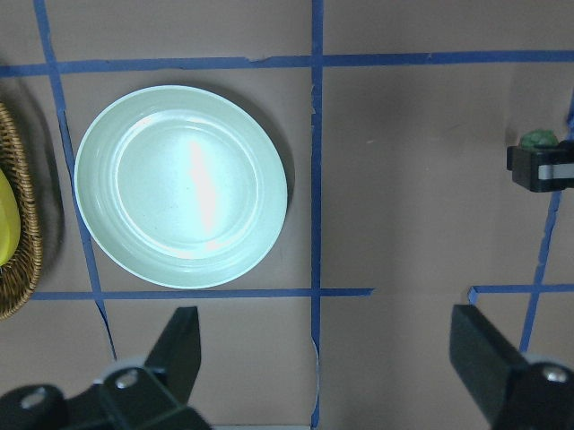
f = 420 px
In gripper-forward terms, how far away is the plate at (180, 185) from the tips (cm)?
25.2 cm
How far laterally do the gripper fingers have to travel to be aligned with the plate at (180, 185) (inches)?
left by 5.0 in
